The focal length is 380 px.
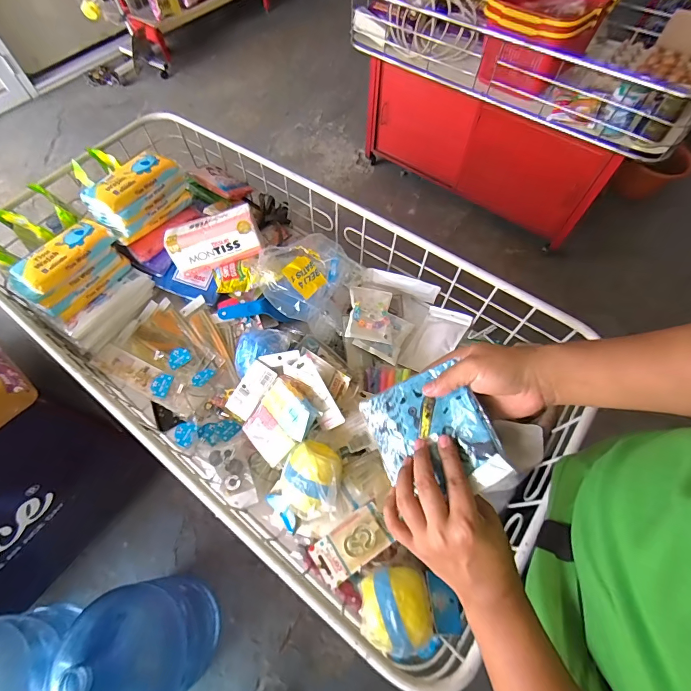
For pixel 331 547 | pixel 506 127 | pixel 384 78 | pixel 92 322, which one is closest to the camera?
pixel 331 547

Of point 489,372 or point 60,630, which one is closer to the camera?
point 489,372

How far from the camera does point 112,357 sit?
0.854 metres

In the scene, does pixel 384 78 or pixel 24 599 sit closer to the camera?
pixel 24 599

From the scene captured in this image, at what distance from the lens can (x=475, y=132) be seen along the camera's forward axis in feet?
4.859

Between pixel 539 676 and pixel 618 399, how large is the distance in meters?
0.240

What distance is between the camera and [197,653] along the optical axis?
3.222 ft

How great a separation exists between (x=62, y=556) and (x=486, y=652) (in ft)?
4.342

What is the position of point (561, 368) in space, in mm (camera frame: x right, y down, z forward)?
(206, 20, 376)

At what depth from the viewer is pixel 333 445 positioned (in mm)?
700

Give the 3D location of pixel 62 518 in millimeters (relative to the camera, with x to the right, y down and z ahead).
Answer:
(-861, 519, 1143)

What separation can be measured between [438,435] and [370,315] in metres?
0.444

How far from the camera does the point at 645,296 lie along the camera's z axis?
6.159 ft

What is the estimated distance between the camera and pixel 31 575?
109.3 cm

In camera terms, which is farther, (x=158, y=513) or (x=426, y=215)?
(x=426, y=215)

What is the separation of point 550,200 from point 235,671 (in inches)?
76.02

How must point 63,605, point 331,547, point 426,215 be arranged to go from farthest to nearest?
point 426,215, point 63,605, point 331,547

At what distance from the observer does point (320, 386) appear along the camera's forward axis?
0.678 m

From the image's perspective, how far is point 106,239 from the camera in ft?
2.624

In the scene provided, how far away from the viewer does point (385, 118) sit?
173.1 cm

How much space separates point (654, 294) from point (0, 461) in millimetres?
2639

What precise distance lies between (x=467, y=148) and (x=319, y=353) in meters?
1.297

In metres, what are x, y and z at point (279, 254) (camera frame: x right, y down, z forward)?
(-0.141, -0.195, 0.785)
